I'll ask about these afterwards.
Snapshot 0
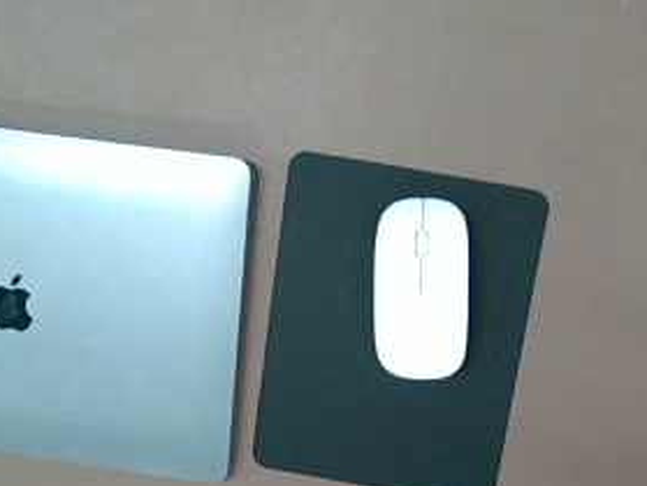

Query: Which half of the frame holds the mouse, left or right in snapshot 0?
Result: right
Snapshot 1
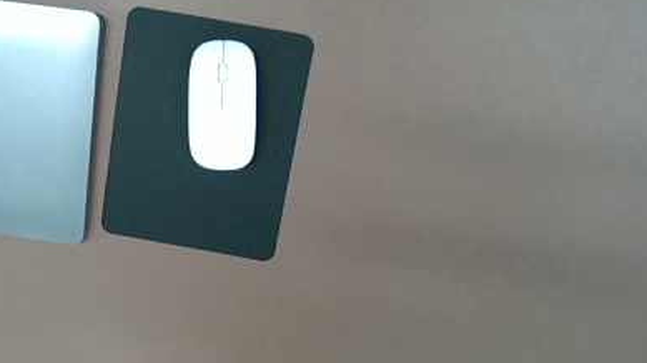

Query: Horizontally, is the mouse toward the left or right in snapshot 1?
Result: left
